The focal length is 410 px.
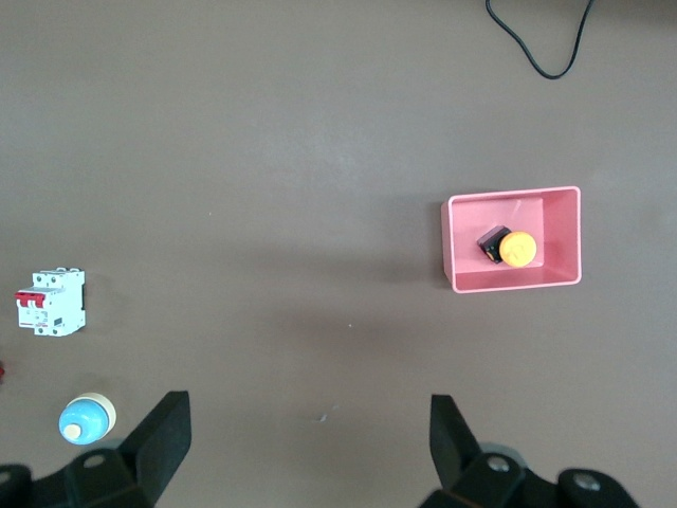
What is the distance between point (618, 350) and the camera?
1.756ft

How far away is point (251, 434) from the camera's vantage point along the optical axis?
55.5cm

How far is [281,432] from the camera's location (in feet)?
1.818

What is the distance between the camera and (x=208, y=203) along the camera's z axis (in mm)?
516

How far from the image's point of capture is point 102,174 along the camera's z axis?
1.680 ft

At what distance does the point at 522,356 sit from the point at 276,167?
0.401 meters

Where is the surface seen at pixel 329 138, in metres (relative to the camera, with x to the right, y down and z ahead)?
(-0.014, -0.145, 0.505)

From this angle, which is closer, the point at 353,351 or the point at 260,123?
the point at 260,123

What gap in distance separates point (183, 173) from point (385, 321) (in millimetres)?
318

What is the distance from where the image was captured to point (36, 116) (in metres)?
0.504

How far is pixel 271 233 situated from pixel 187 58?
0.235 m

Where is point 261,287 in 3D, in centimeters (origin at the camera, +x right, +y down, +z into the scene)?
(-10.2, 4.1, 52.9)

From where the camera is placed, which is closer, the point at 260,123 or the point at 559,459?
the point at 260,123

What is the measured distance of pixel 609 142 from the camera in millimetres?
502

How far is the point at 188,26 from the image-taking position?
0.490 m

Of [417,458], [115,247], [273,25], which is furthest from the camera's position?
[417,458]

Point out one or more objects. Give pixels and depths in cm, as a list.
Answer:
- pink box (476, 273): 51.6 cm

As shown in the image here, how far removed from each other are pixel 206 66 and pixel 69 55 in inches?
6.64
